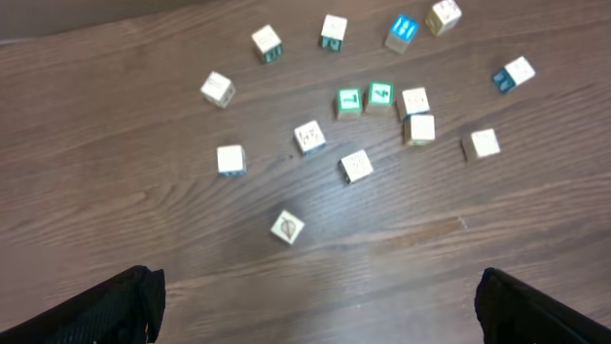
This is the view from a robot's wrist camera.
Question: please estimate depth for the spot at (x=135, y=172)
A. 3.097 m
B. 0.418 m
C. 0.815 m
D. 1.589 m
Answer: B. 0.418 m

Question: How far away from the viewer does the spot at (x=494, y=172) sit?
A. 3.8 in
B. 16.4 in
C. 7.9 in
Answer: B. 16.4 in

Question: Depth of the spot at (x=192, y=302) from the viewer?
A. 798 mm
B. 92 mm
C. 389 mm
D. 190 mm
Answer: C. 389 mm

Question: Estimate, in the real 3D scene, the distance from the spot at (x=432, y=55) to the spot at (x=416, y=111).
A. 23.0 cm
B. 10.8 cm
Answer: B. 10.8 cm

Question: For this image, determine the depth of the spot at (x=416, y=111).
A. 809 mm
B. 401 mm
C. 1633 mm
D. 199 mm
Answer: B. 401 mm

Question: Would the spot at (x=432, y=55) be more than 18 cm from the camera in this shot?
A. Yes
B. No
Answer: A. Yes

